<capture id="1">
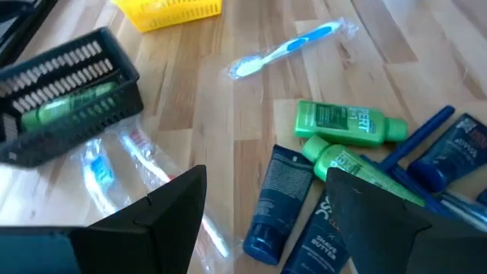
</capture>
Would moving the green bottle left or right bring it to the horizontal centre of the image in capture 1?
left
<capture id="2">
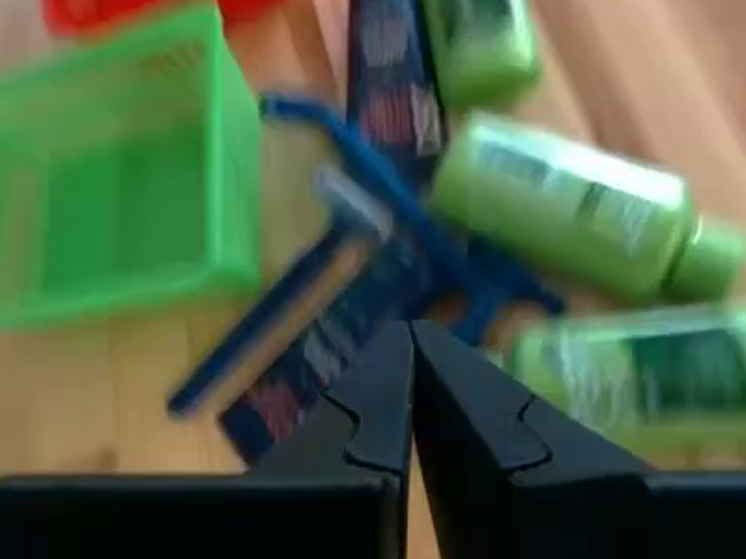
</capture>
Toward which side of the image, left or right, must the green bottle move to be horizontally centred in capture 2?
left
